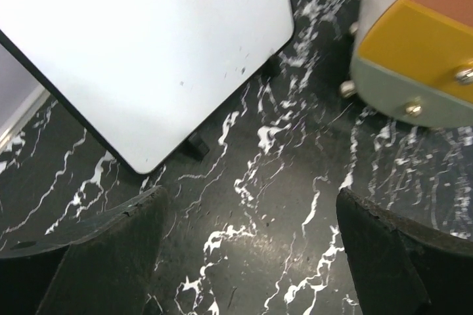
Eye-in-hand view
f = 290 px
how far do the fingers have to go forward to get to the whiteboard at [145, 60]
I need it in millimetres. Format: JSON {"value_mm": 152}
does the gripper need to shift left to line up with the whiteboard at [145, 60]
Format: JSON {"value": true}
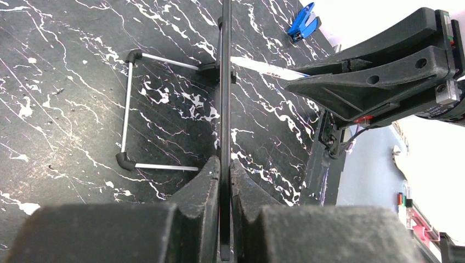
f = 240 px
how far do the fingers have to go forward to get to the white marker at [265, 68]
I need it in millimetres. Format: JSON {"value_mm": 116}
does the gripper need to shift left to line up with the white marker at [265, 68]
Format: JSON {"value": false}
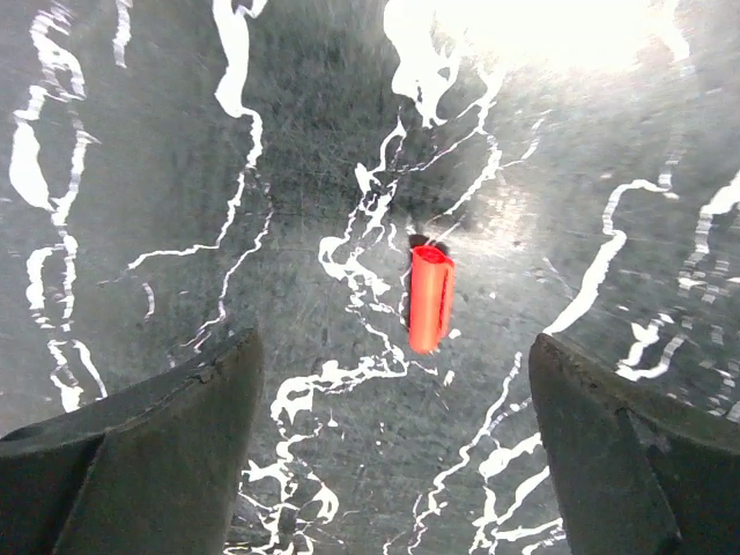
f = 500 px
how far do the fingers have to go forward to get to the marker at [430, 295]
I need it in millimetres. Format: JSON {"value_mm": 31}
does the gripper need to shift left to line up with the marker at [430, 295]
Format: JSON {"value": false}
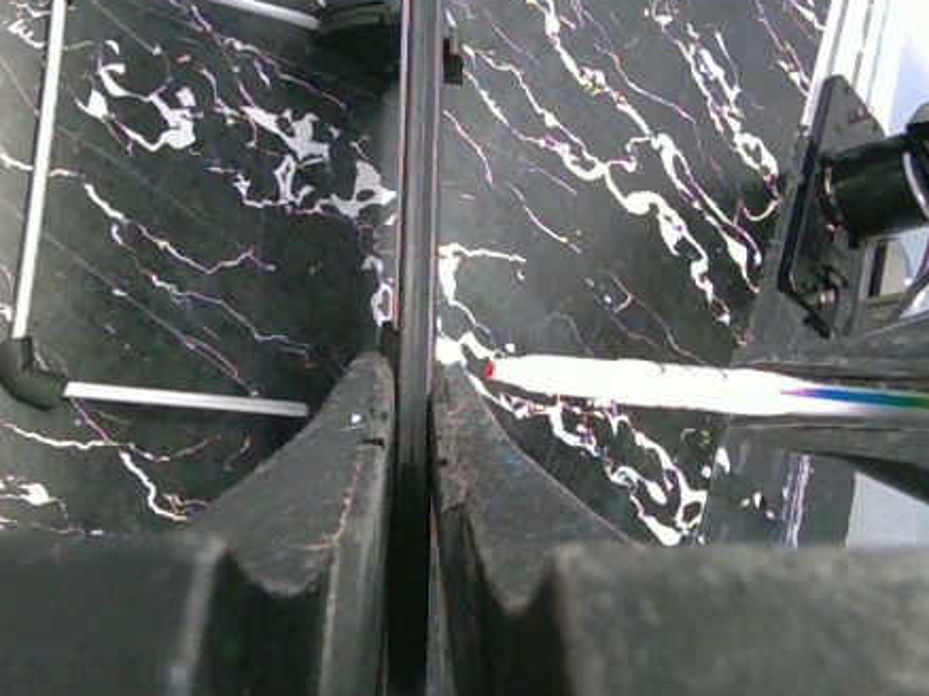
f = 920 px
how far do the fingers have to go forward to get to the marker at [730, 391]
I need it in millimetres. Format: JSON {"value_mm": 29}
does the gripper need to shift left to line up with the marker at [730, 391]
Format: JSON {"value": false}
